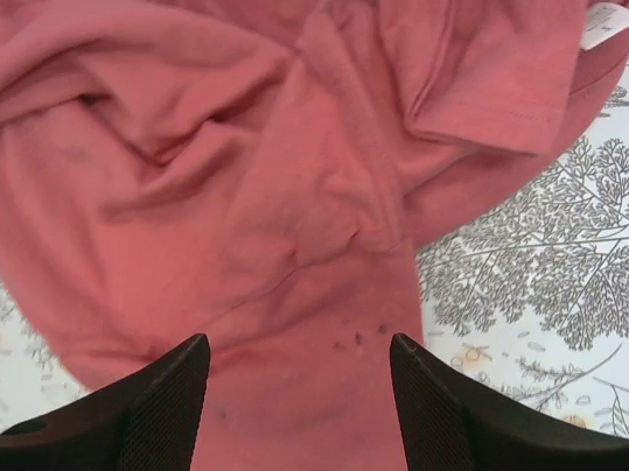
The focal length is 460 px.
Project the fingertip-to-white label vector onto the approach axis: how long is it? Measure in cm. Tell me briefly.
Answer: Still 12.0 centimeters.
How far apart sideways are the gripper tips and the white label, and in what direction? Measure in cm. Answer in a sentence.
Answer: That's 12.5 centimeters to the right.
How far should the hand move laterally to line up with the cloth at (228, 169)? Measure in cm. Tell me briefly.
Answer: 3.8 centimeters to the left, more or less.
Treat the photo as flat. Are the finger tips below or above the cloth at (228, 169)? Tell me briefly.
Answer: In the photo, the finger tips are below the cloth at (228, 169).
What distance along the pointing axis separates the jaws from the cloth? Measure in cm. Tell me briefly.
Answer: Around 11.8 centimeters forward.
